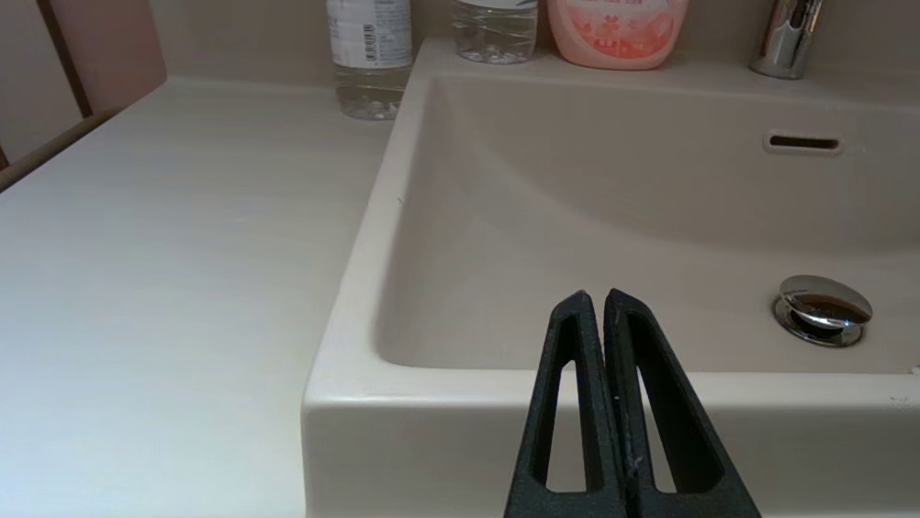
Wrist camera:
Q: width check, the drain plug @ x=824, y=313 vs 4 cm: is it wider
Return JSON.
A: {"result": true}
Q: Could you check which is nearer to the camera, the chrome tap @ x=779, y=62 or the drain plug @ x=824, y=313? Return JSON.
A: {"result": "drain plug"}
